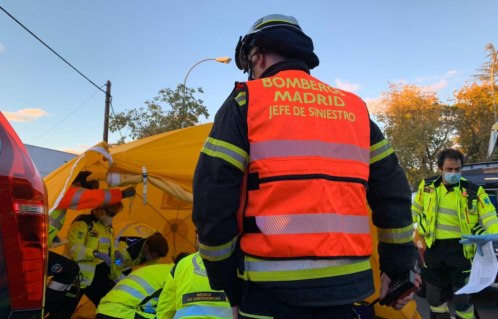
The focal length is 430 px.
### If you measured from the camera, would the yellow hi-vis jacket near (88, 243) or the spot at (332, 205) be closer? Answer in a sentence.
Comparing the yellow hi-vis jacket near (88, 243) and the spot at (332, 205), the smaller distance from the camera belongs to the spot at (332, 205).

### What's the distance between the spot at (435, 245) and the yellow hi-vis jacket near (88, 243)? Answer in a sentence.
The 3D distance between the spot at (435, 245) and the yellow hi-vis jacket near (88, 243) comes to 2.84 m.

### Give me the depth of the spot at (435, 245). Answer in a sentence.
The spot at (435, 245) lies at roughly 3.35 m from the camera.

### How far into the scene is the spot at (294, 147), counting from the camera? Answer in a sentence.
The spot at (294, 147) is at a depth of 1.67 m.

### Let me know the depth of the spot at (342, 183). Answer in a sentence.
The camera is separated from the spot at (342, 183) by 1.69 m.

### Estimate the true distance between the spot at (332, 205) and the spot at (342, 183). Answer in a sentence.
The spot at (342, 183) lies at a distance from the spot at (332, 205) of about 0.10 m.

